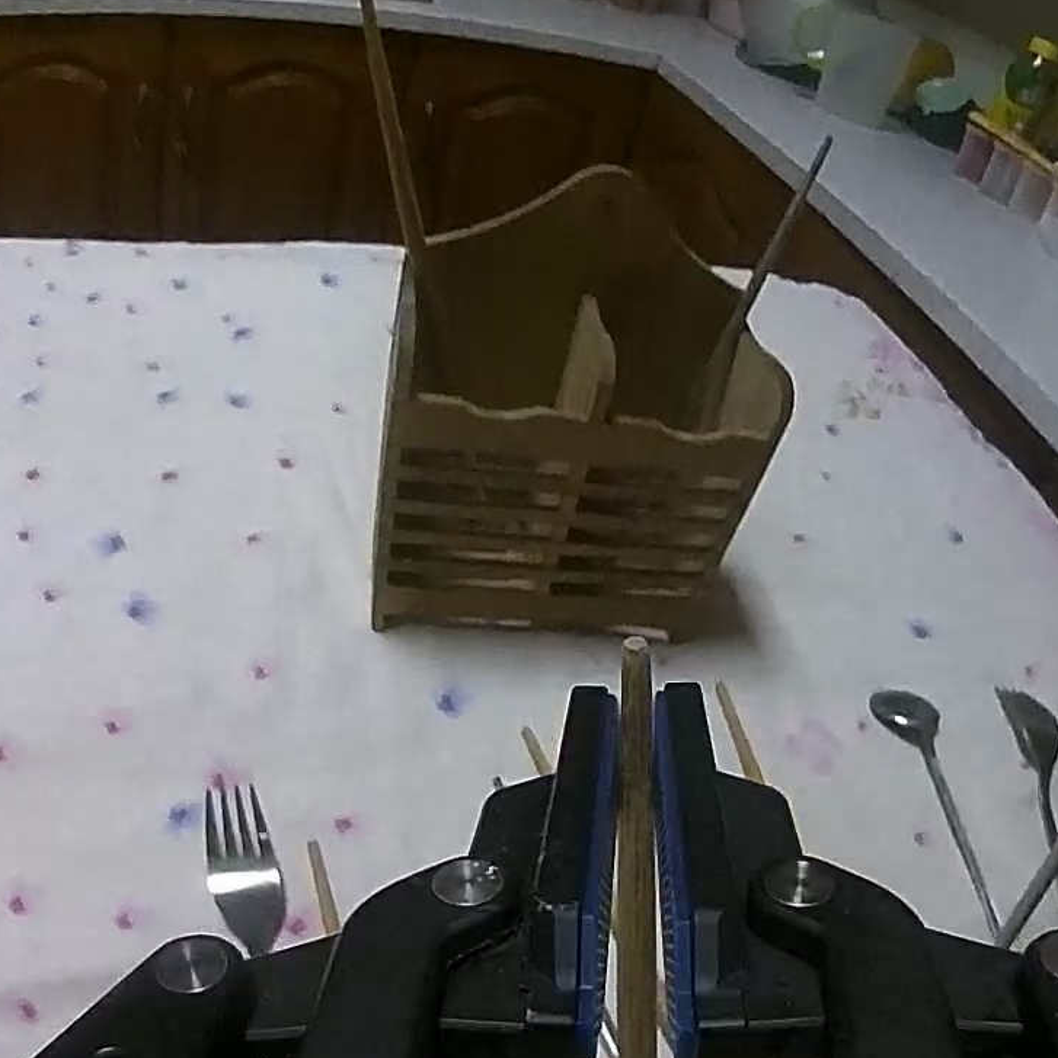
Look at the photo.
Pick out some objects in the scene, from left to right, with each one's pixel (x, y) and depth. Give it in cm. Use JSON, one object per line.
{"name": "silver fork", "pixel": [245, 878], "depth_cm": 26.0}
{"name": "wooden utensil holder", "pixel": [546, 483], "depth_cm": 33.1}
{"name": "metal spoon", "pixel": [911, 718], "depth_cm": 39.9}

